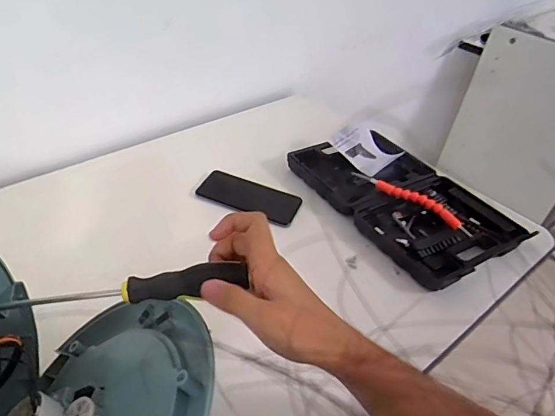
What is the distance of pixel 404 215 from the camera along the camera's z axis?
70.9 centimetres

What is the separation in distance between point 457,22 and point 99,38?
0.92 m

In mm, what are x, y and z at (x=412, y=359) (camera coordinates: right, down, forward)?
(179, 202, 616)

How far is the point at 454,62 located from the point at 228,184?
38.46 inches

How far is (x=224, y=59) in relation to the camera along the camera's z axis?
114.4 cm

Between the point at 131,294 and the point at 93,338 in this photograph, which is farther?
the point at 93,338

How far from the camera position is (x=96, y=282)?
564 mm

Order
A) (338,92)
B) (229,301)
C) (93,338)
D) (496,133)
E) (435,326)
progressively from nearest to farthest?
(229,301) < (93,338) < (435,326) < (338,92) < (496,133)

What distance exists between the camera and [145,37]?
3.453 ft

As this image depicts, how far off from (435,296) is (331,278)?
0.450ft

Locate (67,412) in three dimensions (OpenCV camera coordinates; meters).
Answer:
(-0.165, 0.161, 0.342)

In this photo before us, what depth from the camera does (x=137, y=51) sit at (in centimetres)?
106.9

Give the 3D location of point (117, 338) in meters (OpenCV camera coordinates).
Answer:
(-0.151, 0.123, 0.414)

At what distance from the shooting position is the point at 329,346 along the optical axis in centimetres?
35.7

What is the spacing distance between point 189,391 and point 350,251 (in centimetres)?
37.0

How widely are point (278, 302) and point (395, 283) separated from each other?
1.061 ft

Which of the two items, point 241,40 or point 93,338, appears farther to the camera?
point 241,40

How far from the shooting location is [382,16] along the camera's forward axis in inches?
43.22

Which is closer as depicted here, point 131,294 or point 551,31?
point 131,294

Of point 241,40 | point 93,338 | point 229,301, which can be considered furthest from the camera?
point 241,40

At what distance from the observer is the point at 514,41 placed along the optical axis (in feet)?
4.10

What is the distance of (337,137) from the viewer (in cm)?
80.6

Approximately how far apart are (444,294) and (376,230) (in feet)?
0.42
